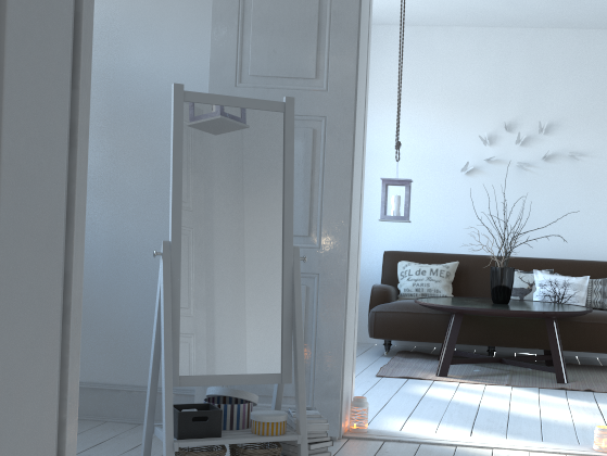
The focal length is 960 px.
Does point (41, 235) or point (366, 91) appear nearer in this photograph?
point (41, 235)

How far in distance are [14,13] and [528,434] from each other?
12.3 feet

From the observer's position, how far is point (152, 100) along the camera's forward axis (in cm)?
473

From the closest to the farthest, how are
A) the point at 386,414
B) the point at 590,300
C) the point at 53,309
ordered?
the point at 53,309 < the point at 386,414 < the point at 590,300

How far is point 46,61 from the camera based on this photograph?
1.67 meters

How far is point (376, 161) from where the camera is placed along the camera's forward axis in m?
8.49

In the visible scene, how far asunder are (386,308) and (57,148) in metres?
5.95

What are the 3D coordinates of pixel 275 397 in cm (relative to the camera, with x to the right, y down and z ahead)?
(-11, 70, 396)

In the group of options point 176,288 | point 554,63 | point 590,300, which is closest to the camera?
point 176,288

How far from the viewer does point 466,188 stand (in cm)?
831

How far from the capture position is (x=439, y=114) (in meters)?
8.37

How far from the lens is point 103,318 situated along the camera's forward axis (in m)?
4.77

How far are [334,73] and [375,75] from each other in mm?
4172

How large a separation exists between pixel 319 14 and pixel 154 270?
56.8 inches

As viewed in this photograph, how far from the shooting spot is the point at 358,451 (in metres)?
4.23

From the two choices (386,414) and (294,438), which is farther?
(386,414)

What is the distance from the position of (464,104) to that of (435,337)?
2.17 m

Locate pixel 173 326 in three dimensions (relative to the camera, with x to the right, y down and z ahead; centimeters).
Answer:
(-48, 37, 363)

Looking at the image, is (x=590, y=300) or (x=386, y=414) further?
(x=590, y=300)

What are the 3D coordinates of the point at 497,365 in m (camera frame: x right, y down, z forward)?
(1.49, 1.06, 7.28)

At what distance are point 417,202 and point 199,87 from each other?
4.04 metres

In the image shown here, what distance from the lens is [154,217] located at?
15.5 feet

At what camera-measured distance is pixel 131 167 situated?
4746mm
